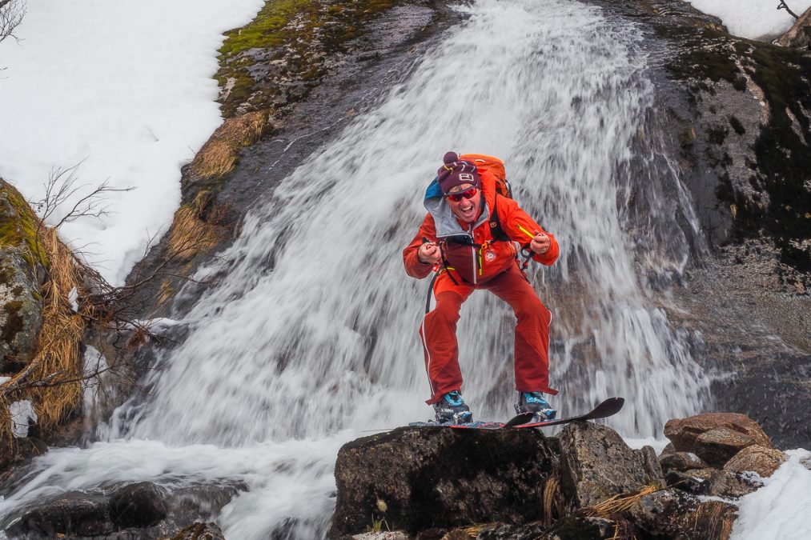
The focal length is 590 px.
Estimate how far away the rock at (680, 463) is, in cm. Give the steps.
Edges: (662, 470), (705, 463)
Real span ≈ 33.7 cm
Span in pixels = √((705 - 662)² + (470 - 463)²) = 44 px
Distance from the camera = focal length · real span / span in pixels = 590 · 33.7 / 44 = 451.9 cm
